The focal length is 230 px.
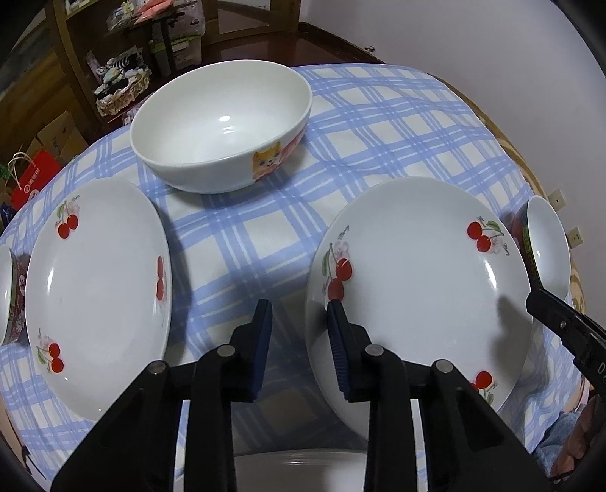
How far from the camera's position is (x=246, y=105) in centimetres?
17.7

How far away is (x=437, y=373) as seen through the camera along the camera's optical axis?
0.198 feet

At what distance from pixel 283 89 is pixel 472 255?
0.205m

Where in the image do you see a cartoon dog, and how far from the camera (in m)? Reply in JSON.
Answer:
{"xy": [267, 161], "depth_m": 0.129}

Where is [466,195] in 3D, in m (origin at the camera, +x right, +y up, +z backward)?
(0.133, 0.041, -0.150)

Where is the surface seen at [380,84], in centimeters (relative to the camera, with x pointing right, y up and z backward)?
(10.1, 20.5, -23.1)

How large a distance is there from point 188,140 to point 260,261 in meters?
0.128

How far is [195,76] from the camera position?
15.1 centimetres

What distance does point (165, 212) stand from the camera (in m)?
0.157

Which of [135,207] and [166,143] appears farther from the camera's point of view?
[166,143]

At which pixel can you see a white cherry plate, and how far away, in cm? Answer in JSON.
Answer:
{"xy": [416, 287], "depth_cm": 14.7}

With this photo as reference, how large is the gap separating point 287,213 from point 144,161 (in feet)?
0.332

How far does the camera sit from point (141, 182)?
0.538 feet

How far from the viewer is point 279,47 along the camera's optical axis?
45.90 inches

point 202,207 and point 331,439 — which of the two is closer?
point 331,439

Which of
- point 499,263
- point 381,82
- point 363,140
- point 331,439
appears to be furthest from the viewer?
point 381,82

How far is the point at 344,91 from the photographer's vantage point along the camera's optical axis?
0.216m

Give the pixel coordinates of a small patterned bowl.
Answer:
[7, 295]

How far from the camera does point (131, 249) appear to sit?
0.469 ft

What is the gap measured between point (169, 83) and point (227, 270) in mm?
170
